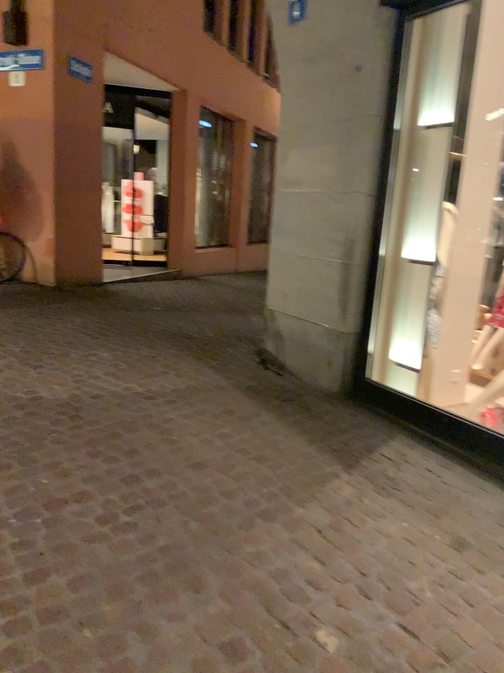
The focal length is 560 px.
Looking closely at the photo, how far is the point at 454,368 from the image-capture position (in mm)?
4309

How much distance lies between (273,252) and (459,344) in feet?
5.20

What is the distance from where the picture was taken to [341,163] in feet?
11.5

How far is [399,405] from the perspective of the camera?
3.38 meters

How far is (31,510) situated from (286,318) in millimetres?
2334

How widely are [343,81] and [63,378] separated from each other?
2588 mm

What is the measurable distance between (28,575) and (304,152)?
305 centimetres

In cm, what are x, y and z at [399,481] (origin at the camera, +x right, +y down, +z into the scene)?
(72, 74, 271)

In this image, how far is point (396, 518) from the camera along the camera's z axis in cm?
240

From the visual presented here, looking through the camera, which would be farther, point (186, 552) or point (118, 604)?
point (186, 552)

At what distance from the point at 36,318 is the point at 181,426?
93.4 inches

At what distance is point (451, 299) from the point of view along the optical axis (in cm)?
418

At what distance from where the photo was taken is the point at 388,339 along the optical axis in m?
3.80

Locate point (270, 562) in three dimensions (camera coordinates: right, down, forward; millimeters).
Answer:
(70, 848, 2029)

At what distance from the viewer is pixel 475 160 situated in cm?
392

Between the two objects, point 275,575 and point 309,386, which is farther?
point 309,386

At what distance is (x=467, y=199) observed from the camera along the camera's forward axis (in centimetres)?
399

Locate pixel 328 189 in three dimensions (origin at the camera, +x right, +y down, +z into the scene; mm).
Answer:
(501, -907, 3627)

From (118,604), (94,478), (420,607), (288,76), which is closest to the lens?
(118,604)

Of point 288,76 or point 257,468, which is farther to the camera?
point 288,76

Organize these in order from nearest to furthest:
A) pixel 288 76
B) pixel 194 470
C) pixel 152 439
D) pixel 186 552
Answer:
pixel 186 552
pixel 194 470
pixel 152 439
pixel 288 76

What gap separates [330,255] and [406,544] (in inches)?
78.6

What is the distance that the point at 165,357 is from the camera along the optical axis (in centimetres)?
420
